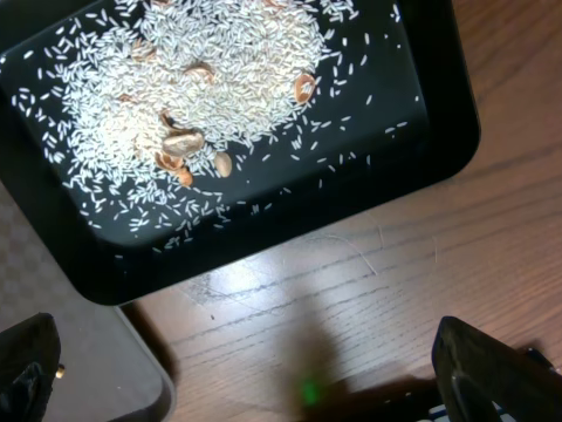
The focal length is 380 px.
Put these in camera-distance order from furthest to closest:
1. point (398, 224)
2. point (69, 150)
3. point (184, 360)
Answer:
point (184, 360)
point (398, 224)
point (69, 150)

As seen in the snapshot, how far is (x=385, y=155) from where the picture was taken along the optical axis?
0.267m

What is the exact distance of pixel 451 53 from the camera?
21.6 centimetres

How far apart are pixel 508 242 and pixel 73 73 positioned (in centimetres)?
33.2

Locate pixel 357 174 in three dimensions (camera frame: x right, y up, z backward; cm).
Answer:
(5.2, 2.6, -27.0)

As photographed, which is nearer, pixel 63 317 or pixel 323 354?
pixel 63 317

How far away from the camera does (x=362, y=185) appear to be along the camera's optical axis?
0.267 meters

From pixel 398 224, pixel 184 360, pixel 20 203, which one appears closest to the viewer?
pixel 20 203

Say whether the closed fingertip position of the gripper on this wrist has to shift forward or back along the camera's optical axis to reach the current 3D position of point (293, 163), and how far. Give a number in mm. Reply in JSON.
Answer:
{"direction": "forward", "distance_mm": 169}

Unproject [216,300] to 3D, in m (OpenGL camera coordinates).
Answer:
(-0.053, -0.072, -0.304)

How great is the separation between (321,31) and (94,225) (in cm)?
20.6

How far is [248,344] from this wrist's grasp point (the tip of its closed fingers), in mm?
241

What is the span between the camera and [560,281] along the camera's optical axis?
32.1cm

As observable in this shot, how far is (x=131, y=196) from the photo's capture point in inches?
10.33

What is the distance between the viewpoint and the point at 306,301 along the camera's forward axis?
310 millimetres

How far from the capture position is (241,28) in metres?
0.228

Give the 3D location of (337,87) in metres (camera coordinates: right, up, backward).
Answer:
(0.036, 0.079, -0.248)

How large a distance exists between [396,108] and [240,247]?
138mm

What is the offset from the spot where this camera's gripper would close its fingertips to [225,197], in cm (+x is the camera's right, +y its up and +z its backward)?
(-3.0, 4.4, -17.4)

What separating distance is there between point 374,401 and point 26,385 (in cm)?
33.9

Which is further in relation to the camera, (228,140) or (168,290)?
(168,290)

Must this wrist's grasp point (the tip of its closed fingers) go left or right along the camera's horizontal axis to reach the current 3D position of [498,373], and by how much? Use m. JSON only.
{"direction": "right", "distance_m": 0.051}

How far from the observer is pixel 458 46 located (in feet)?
0.688

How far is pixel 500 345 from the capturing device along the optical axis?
0.081m

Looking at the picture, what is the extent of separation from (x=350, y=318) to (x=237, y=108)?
0.191 meters

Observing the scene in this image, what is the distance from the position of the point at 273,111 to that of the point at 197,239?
0.107 meters

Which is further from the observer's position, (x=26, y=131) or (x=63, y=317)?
(x=63, y=317)
